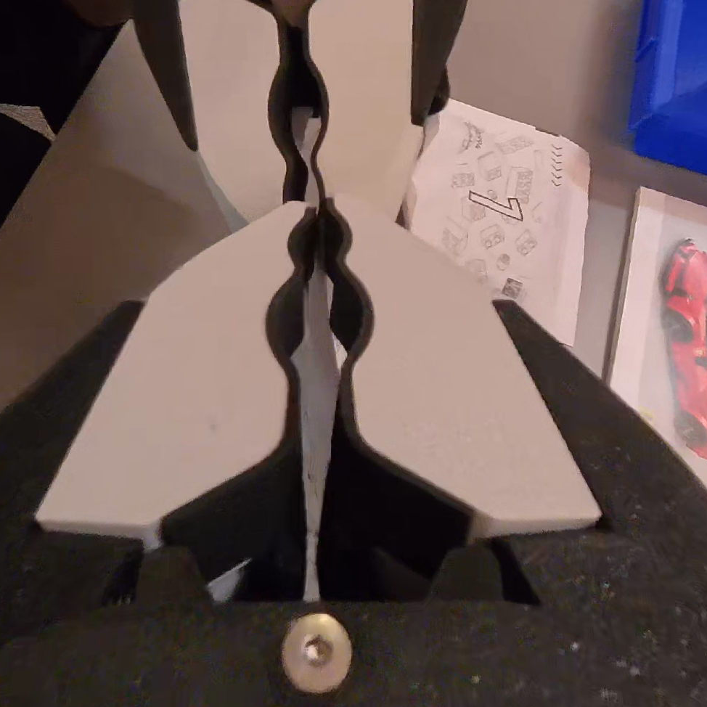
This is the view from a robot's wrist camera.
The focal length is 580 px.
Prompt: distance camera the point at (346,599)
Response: 0.331 m

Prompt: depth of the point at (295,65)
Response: 0.146 m

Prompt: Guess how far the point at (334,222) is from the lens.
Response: 0.114 m

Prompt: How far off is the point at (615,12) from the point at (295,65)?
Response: 0.401 m

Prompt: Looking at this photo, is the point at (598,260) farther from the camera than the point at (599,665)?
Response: yes

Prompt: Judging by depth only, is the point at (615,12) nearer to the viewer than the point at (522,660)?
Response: no

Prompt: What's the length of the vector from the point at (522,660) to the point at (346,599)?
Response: 0.293 m

